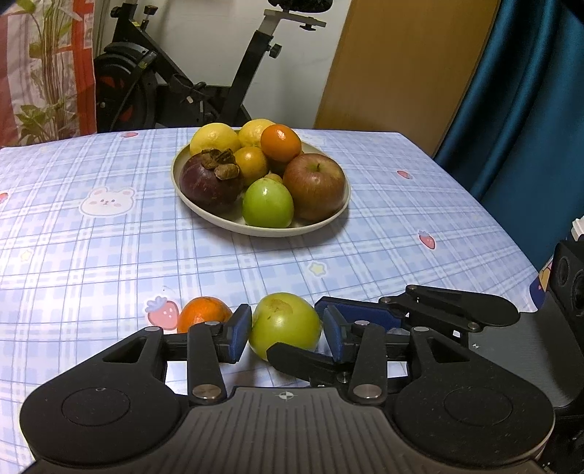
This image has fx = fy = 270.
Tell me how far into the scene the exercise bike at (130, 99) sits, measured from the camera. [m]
approx. 0.846m
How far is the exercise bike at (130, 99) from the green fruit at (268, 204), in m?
approx. 1.035m
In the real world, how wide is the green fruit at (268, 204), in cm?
approx. 4.2cm
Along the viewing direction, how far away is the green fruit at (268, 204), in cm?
approx. 21.9cm
